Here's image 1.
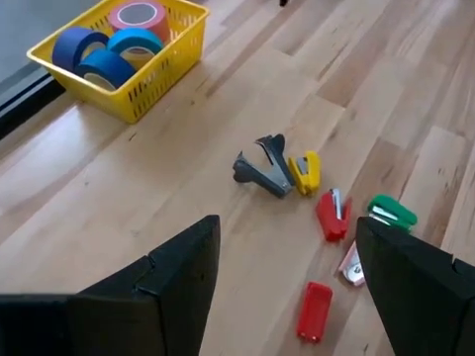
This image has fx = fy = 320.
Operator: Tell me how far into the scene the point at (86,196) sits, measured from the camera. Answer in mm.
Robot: I'd say 294 mm.
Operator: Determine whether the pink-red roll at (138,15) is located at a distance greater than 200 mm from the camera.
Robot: Yep.
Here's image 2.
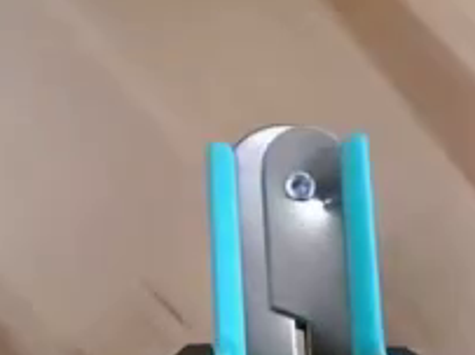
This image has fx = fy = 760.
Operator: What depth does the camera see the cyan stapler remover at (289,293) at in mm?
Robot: Close to 99 mm.
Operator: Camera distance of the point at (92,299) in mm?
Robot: Estimated at 160 mm.
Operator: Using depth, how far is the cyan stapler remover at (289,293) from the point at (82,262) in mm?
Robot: ~73 mm
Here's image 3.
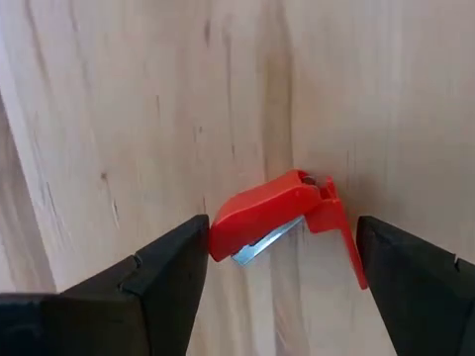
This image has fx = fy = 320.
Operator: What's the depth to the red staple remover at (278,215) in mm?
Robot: Estimated at 95 mm.
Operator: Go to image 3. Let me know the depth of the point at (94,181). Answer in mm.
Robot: Its depth is about 118 mm.
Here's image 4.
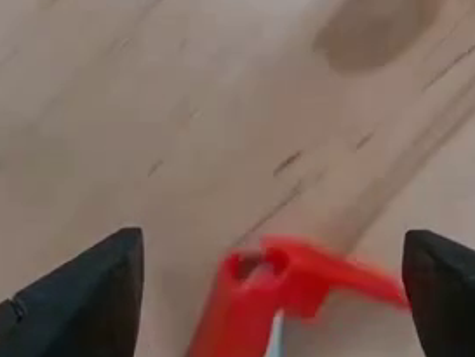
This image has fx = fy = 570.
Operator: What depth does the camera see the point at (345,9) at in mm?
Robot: That's 116 mm.
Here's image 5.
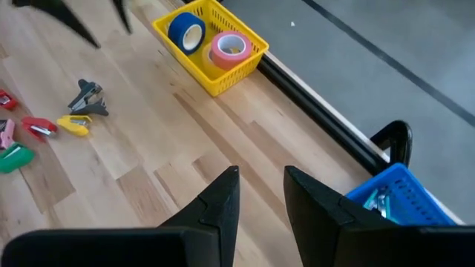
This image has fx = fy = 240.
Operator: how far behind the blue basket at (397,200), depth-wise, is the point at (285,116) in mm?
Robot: By about 71 mm.
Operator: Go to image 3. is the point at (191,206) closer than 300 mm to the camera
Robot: Yep.
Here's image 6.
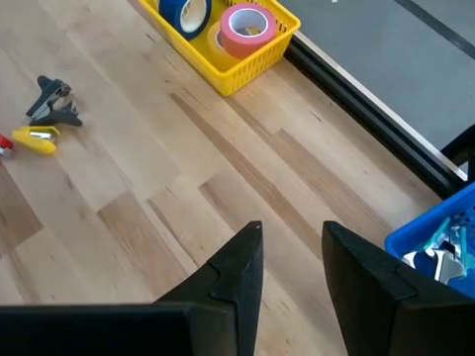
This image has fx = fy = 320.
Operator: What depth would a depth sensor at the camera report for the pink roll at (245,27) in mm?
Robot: I'd say 344 mm.
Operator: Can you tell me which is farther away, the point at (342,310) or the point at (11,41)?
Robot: The point at (11,41).
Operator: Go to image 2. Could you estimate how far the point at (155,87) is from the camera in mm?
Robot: Depth: 162 mm.
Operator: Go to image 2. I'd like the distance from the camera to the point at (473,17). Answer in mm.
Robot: Somewhere near 166 mm.
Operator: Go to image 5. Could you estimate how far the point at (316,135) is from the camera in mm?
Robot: Roughly 360 mm.
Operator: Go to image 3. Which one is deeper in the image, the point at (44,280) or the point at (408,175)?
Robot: Farther: the point at (44,280)
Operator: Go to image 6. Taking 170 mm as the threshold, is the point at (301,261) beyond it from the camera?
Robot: Yep.
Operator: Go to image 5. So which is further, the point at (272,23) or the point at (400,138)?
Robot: The point at (272,23), it's more distant.
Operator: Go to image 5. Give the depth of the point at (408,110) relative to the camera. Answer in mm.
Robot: Depth: 1462 mm.
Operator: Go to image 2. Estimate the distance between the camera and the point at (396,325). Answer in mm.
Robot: Somewhere near 162 mm.
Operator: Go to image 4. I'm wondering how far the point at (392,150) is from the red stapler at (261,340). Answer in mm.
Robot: It comes to 49 mm.
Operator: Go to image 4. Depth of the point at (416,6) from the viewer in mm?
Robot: It's roughly 118 mm from the lens.
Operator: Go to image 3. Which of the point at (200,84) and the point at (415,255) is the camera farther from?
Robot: Farther: the point at (200,84)
